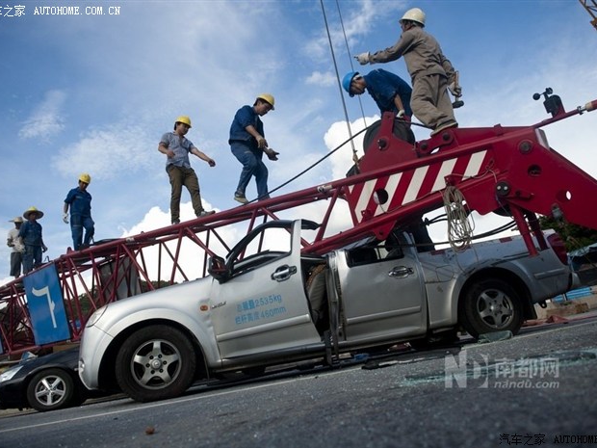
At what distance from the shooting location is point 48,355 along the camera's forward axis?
6.73 m

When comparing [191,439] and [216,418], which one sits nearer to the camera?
[191,439]

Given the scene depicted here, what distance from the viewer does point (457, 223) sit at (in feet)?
13.9

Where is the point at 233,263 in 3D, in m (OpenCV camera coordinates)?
(-0.65, 0.39, 4.60)

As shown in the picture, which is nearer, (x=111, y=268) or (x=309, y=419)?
(x=309, y=419)

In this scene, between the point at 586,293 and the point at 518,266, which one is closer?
the point at 518,266

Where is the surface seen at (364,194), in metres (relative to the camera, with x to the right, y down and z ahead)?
(0.69, -0.31, 4.82)

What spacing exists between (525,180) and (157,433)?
362cm

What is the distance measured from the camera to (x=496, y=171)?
4236 millimetres

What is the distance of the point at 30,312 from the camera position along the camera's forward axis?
776 centimetres

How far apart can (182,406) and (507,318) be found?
3593mm

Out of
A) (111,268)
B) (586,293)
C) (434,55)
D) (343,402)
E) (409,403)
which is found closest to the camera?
(409,403)

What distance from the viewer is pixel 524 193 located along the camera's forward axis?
4.10 metres

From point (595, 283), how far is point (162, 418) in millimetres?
6127

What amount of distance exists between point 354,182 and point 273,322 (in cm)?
166

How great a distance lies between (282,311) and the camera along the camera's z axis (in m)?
4.36

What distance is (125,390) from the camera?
4158mm

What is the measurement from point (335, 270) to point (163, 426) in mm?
2644

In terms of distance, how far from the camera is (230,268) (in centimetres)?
454

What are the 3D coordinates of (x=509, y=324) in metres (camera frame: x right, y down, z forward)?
(2.30, 1.09, 4.95)

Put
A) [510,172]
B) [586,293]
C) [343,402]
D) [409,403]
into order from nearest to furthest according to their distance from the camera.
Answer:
[409,403] → [343,402] → [510,172] → [586,293]

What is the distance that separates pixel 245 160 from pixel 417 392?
16.6ft

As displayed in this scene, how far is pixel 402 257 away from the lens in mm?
4938
